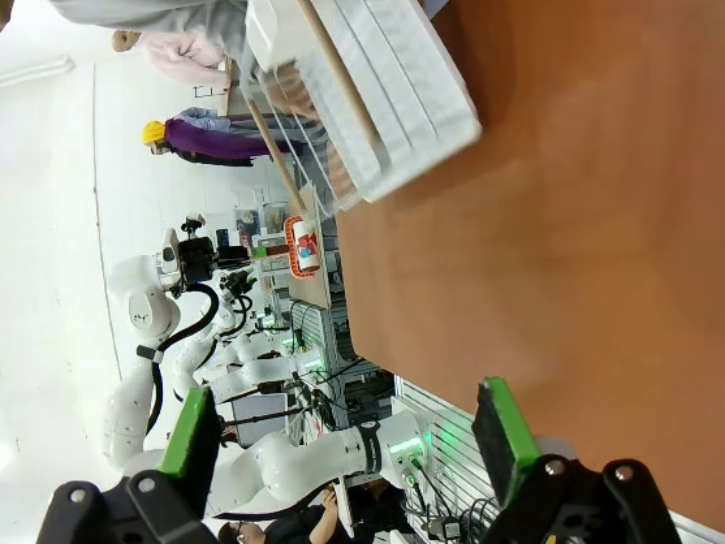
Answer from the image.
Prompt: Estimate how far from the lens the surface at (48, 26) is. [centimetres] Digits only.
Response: 253.6

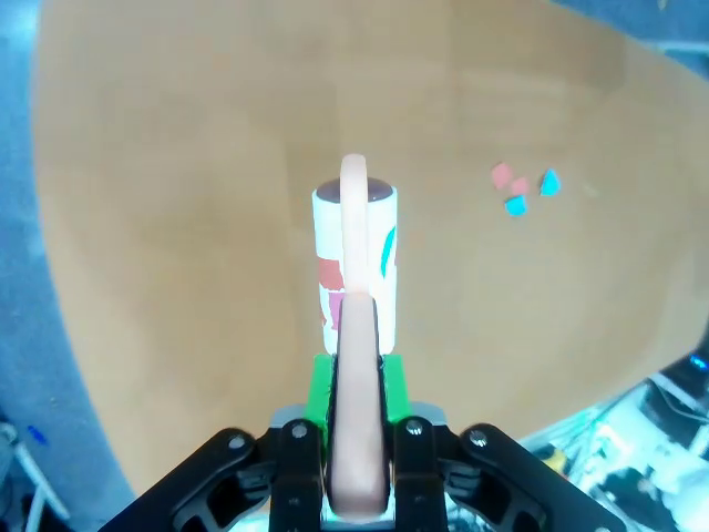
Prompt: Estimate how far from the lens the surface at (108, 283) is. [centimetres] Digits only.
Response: 30.3

